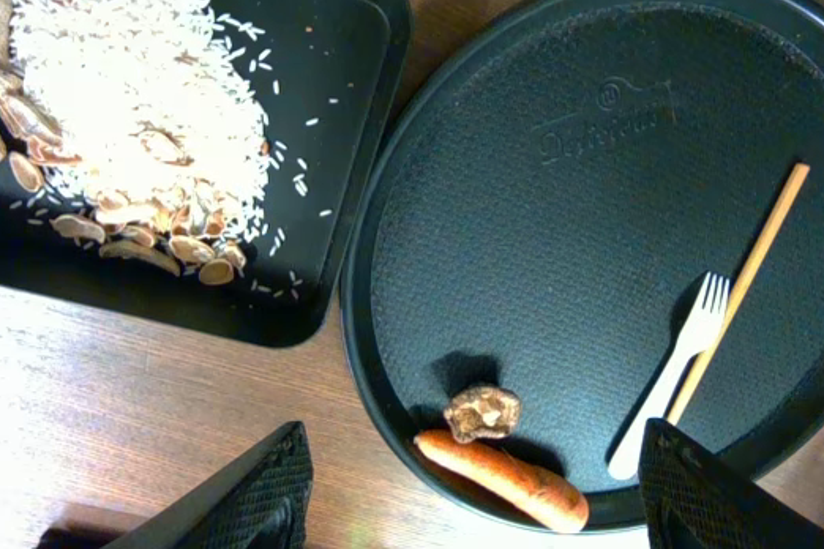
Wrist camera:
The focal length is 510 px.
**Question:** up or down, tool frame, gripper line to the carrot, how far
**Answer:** Offset is 19.9cm down.

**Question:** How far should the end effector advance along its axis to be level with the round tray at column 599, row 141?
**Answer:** 22.3cm from the fingertips.

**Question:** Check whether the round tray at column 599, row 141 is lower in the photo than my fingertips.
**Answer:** No.

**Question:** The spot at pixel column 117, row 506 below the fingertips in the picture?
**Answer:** Yes.

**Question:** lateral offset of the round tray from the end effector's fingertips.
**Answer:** 6.8cm to the right.

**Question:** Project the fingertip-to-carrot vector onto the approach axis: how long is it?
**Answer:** About 16.6cm.

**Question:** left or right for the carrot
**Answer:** Easy: right.

